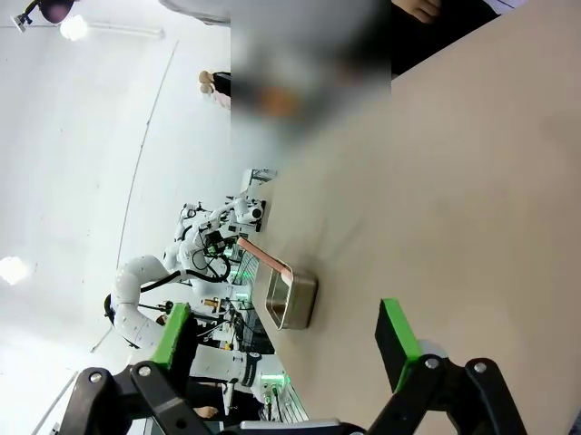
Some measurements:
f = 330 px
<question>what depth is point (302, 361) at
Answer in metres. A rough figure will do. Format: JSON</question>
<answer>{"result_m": 0.61}</answer>
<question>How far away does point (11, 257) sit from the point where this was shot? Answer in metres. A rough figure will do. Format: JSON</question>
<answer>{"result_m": 3.82}</answer>
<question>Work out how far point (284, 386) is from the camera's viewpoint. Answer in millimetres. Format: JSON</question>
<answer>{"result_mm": 1041}</answer>
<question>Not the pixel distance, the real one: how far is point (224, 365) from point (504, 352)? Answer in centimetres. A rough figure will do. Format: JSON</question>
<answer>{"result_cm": 99}</answer>
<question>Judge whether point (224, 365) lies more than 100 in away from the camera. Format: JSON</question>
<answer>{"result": false}</answer>
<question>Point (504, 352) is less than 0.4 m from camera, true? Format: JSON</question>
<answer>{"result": true}</answer>
